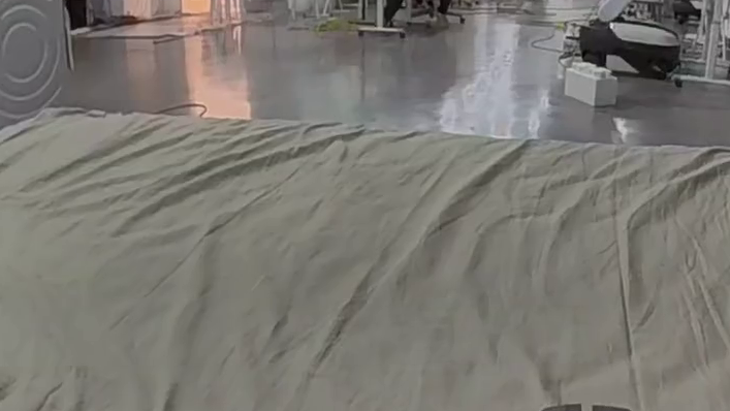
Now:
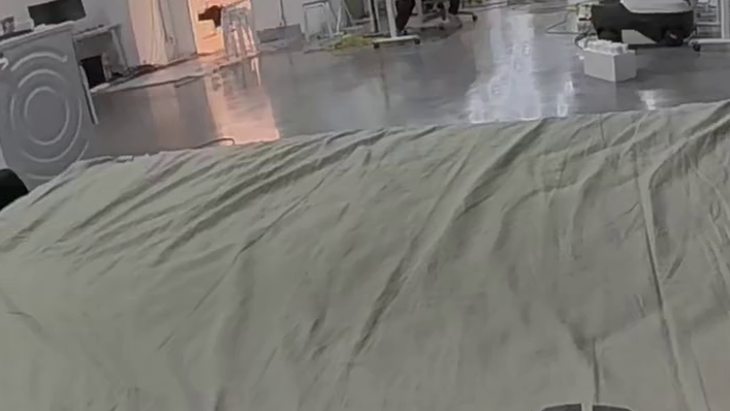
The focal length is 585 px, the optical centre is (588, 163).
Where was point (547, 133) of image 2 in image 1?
[529, 156]
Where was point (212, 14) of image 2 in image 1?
out of view
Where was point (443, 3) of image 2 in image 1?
[433, 1]
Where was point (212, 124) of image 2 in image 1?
[185, 88]
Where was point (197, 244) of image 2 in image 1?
[162, 219]
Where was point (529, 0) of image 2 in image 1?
[518, 10]
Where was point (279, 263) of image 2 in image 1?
[244, 254]
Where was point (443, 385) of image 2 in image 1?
[405, 410]
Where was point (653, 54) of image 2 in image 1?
[634, 83]
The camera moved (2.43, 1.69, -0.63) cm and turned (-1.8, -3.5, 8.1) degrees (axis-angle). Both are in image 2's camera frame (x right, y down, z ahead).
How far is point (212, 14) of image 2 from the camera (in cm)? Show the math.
In image 1: out of view, so can't triangulate
Depth by eye ≈ 589.2 cm
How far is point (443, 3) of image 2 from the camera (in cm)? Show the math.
In image 1: (433, 1)
Lens distortion: too large to triangulate
Depth by eye ≈ 568.3 cm
